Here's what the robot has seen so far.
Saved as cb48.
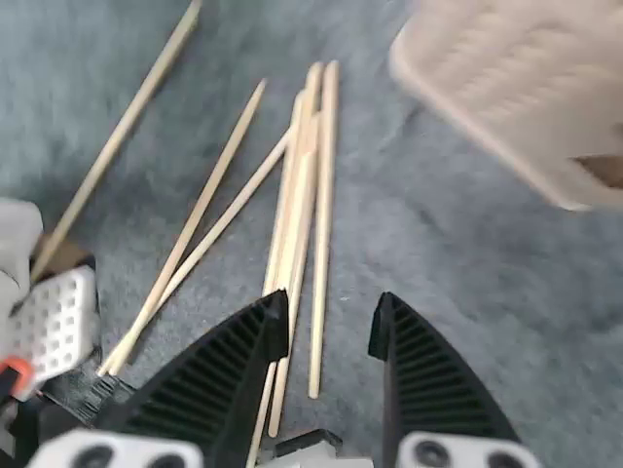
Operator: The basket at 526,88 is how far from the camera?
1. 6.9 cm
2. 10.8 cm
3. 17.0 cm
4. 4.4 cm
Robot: 3.
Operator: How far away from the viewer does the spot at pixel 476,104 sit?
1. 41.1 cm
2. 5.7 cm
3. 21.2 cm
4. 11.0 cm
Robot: 3.
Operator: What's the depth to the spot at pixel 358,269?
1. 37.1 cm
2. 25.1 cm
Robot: 2.
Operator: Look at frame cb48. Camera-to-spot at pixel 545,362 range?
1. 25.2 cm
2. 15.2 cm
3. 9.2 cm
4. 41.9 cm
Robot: 1.
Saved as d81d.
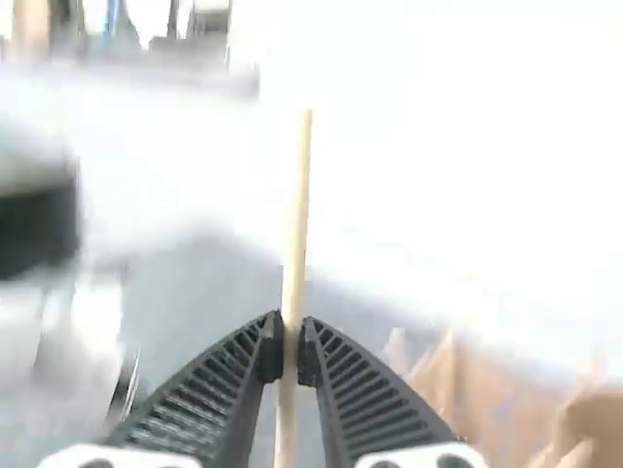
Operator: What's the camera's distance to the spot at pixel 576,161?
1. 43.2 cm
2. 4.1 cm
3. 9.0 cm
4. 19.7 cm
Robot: 1.
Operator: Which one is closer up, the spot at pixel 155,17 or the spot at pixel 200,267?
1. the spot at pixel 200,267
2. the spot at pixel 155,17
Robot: 1.
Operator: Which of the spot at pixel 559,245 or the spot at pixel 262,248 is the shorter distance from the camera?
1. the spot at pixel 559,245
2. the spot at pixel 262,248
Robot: 1.
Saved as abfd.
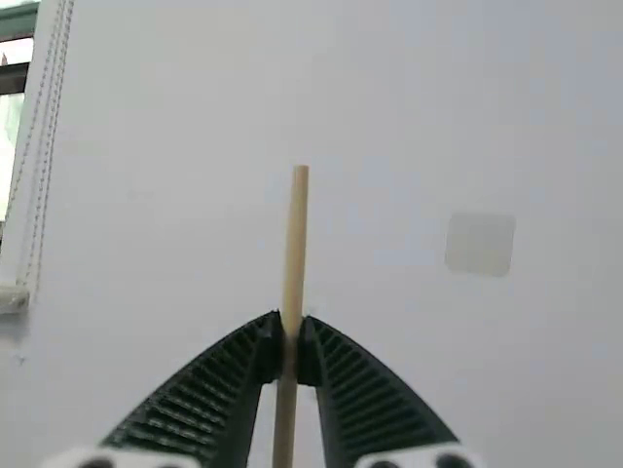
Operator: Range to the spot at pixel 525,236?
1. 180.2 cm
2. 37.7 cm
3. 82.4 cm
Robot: 2.
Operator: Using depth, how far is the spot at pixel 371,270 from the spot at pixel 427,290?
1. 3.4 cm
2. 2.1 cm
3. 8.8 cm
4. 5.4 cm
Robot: 4.
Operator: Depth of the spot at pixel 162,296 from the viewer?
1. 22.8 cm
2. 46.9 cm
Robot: 2.
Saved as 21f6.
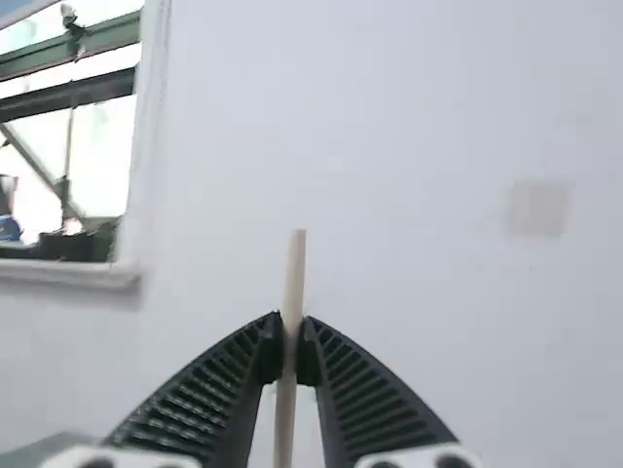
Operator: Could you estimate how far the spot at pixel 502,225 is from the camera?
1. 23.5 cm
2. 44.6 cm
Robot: 2.
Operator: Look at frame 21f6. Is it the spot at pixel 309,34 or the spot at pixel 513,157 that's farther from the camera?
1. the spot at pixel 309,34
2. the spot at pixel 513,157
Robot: 1.
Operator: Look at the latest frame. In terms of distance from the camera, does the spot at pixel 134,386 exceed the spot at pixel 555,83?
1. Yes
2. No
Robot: 1.
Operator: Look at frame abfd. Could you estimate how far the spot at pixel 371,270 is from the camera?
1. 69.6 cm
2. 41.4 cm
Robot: 2.
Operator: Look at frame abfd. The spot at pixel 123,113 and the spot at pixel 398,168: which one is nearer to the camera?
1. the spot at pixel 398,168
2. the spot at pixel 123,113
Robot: 1.
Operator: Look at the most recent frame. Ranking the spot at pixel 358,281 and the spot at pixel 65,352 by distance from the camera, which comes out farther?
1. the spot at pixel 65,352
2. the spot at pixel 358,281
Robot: 1.
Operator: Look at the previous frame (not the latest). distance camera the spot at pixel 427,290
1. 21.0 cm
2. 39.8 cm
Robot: 2.
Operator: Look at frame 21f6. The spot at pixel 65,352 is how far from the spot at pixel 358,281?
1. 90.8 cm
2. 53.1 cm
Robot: 2.
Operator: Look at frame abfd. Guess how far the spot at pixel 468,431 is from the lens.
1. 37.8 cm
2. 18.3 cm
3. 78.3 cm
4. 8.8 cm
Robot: 1.
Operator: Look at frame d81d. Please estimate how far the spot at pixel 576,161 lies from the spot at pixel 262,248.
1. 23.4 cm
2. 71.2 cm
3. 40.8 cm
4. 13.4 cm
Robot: 3.
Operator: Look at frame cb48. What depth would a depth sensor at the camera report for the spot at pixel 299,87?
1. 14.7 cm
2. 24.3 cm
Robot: 2.
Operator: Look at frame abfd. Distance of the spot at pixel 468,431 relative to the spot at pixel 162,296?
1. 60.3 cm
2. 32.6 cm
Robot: 2.
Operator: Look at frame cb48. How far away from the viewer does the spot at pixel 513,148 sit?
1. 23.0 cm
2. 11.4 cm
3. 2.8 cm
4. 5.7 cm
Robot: 1.
